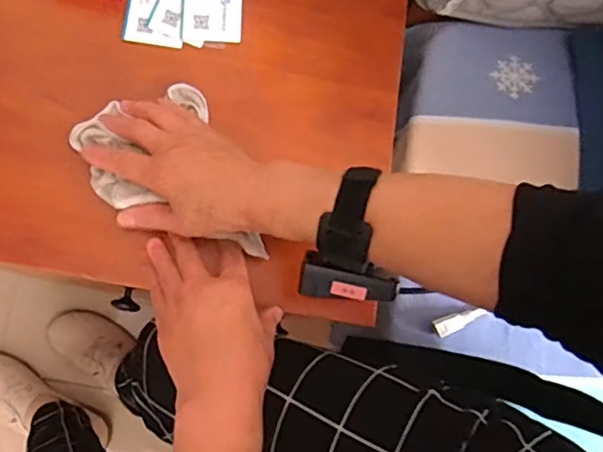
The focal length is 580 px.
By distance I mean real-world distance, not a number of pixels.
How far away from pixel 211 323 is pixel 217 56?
243 millimetres

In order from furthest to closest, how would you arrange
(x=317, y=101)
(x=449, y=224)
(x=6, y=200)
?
(x=317, y=101) → (x=6, y=200) → (x=449, y=224)

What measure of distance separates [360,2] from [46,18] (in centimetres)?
28.3

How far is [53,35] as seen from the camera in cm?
48.5

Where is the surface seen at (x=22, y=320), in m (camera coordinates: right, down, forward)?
(-0.429, 0.147, 0.854)

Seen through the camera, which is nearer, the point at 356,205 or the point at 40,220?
the point at 356,205

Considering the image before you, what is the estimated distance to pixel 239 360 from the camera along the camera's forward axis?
1.229 ft

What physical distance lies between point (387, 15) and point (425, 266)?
0.884 ft

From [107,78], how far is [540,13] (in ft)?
1.265

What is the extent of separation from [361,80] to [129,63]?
20.4 centimetres

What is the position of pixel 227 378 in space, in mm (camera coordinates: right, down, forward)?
(-47, 94, 363)

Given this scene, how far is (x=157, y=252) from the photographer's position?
45.8 cm

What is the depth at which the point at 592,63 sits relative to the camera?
56.1 cm

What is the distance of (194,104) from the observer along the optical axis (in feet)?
1.587

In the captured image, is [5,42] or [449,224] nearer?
[449,224]

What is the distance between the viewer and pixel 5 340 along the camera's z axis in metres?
0.848

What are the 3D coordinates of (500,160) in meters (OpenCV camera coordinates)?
(0.169, -0.058, 0.537)

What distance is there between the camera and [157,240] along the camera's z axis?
461mm

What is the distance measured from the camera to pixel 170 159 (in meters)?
0.424

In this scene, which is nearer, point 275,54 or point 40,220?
point 40,220

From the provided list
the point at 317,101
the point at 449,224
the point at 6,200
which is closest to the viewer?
the point at 449,224

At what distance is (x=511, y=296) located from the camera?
1.188 ft

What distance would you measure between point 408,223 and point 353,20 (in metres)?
0.242
